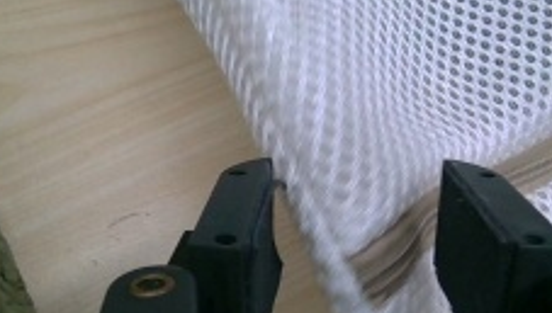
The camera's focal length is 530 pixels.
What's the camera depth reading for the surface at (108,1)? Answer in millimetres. 209
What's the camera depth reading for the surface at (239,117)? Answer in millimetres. 187
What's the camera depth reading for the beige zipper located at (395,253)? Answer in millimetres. 122
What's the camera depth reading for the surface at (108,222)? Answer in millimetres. 159
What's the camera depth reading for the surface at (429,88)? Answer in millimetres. 173
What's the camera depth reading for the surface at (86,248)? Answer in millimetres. 154
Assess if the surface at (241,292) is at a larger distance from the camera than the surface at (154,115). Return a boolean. false
